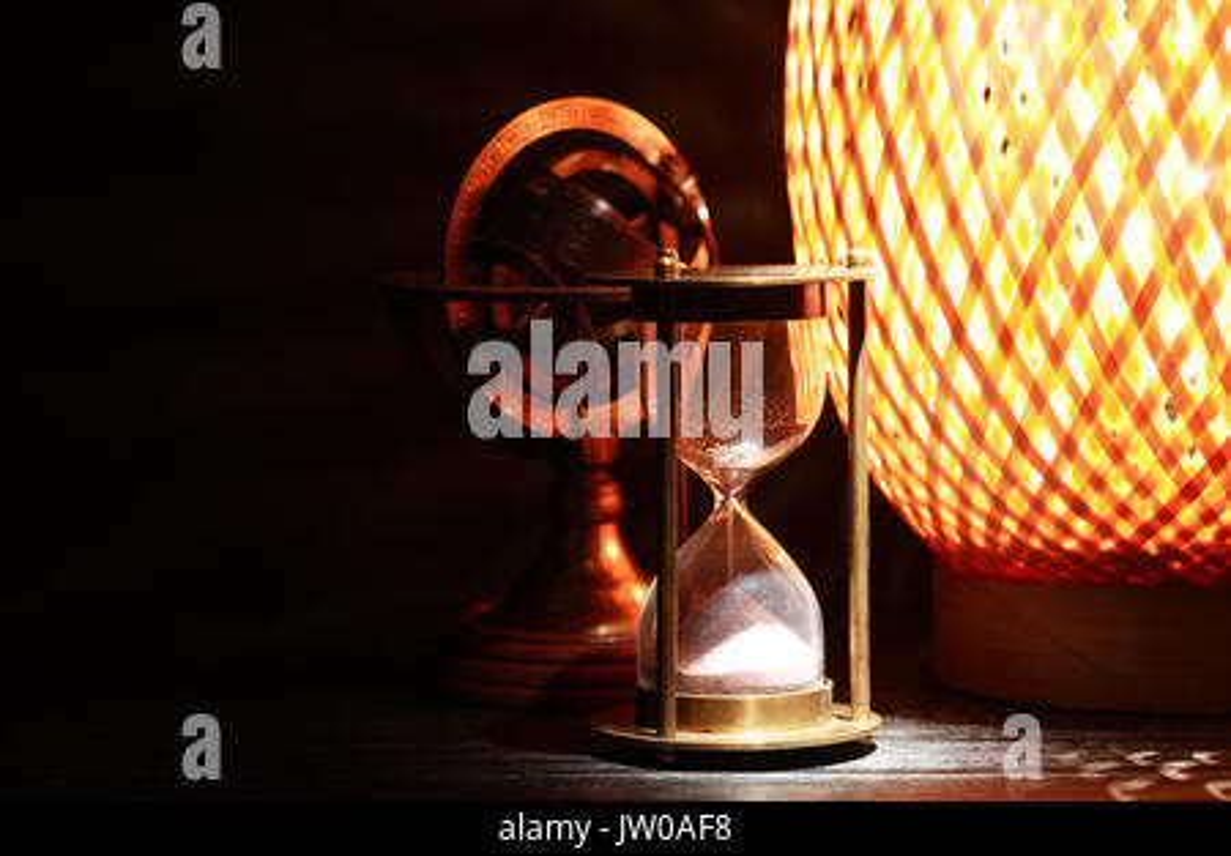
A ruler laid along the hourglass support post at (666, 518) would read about 0.15 meters.
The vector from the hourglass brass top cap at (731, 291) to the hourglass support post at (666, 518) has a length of 0.07 meters.
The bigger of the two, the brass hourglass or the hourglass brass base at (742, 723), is the brass hourglass.
